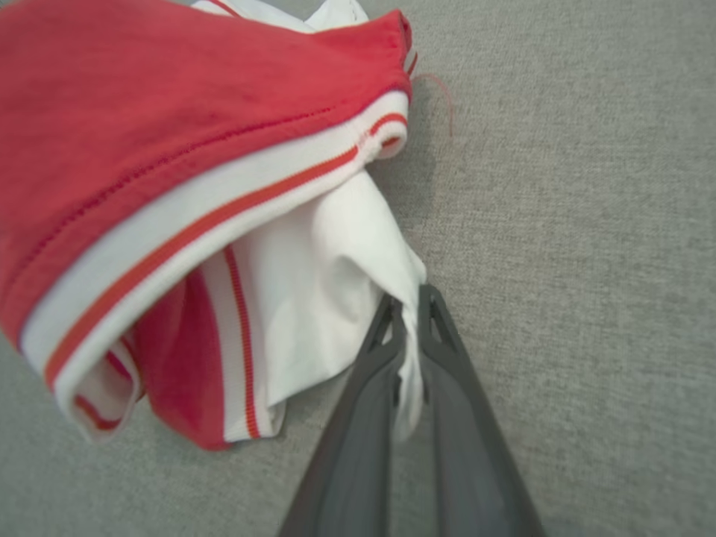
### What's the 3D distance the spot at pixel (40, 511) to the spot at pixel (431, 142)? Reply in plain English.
The distance of the spot at pixel (40, 511) from the spot at pixel (431, 142) is about 0.199 metres.

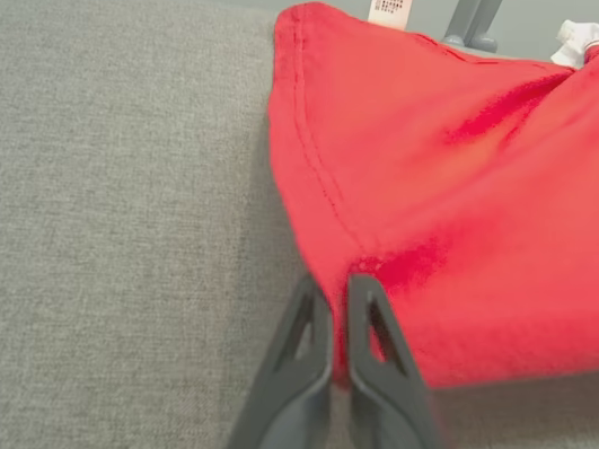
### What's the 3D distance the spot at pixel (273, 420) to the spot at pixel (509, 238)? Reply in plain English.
The distance of the spot at pixel (273, 420) from the spot at pixel (509, 238) is about 0.141 metres.

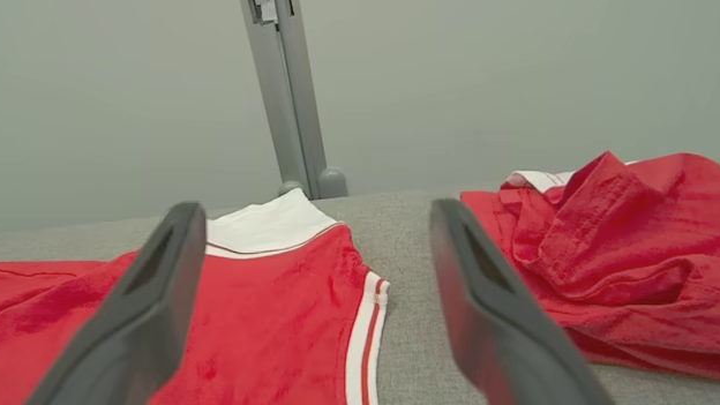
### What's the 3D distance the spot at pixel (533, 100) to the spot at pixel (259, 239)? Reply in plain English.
The distance of the spot at pixel (533, 100) from the spot at pixel (259, 239) is about 0.469 metres.

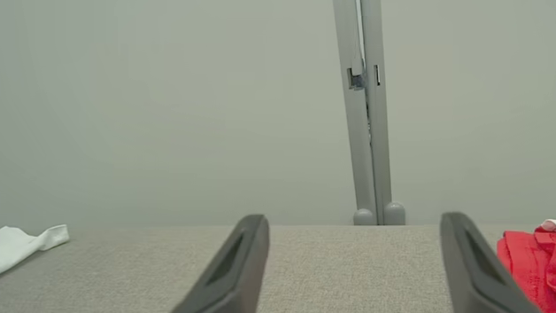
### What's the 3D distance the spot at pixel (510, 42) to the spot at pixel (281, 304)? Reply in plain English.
The distance of the spot at pixel (510, 42) from the spot at pixel (281, 304) is about 0.534 metres.

